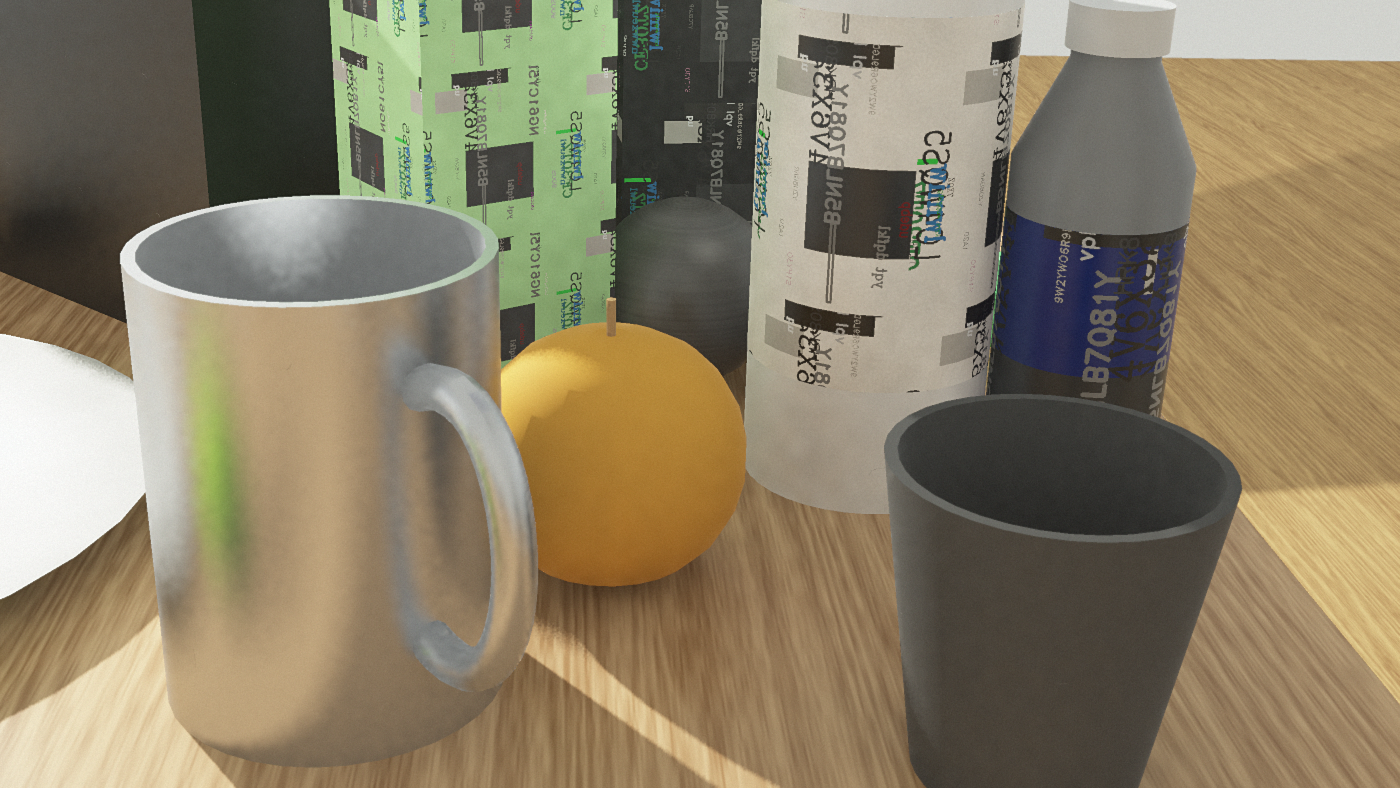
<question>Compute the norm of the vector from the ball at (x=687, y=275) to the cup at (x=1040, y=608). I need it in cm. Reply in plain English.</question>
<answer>In the real scene, the ball at (x=687, y=275) and the cup at (x=1040, y=608) are separated by 25.0 cm, point to point.</answer>
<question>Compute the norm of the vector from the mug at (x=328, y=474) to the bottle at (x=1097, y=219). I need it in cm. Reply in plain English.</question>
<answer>In the real scene, the mug at (x=328, y=474) and the bottle at (x=1097, y=219) are separated by 23.7 cm, point to point.</answer>
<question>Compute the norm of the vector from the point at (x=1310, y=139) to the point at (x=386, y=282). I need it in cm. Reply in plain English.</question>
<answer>In the real scene, the point at (x=1310, y=139) and the point at (x=386, y=282) are separated by 419.6 cm, point to point.</answer>
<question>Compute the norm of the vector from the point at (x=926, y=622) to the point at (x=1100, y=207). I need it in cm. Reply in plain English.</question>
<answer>In the real scene, the point at (x=926, y=622) and the point at (x=1100, y=207) are separated by 16.8 cm, point to point.</answer>
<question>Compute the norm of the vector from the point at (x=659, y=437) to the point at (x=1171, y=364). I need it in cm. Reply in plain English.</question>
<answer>In the real scene, the point at (x=659, y=437) and the point at (x=1171, y=364) are separated by 243.1 cm, point to point.</answer>
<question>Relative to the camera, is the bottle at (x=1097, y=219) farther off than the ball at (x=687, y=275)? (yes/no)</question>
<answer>no</answer>
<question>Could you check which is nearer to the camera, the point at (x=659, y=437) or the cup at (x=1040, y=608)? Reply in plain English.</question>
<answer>Weighing the point at (x=659, y=437) against the cup at (x=1040, y=608) for camera distance, the nearer is the cup at (x=1040, y=608).</answer>
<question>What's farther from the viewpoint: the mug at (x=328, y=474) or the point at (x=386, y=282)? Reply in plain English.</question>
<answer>In this photo, of the mug at (x=328, y=474) and the point at (x=386, y=282), the more distant one is the point at (x=386, y=282).</answer>
